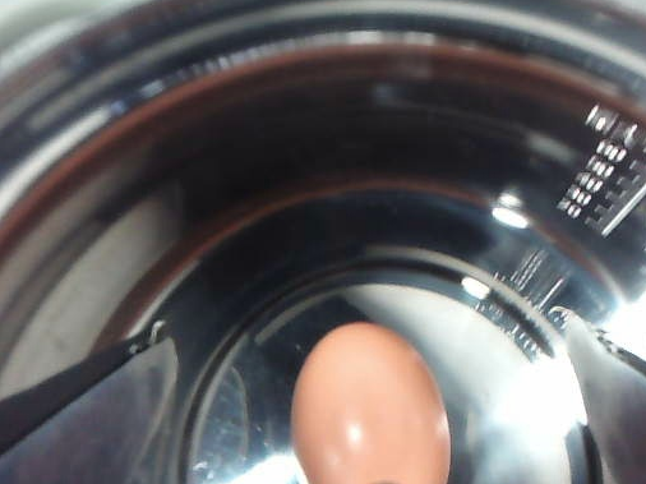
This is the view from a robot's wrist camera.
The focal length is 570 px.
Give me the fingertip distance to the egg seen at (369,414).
2.2 cm from the fingertips.
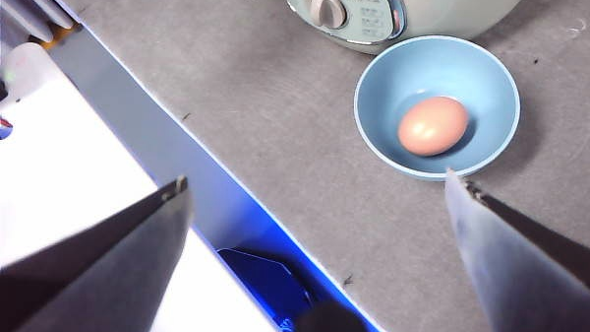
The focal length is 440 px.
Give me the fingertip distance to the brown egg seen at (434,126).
22.2 cm from the fingertips.
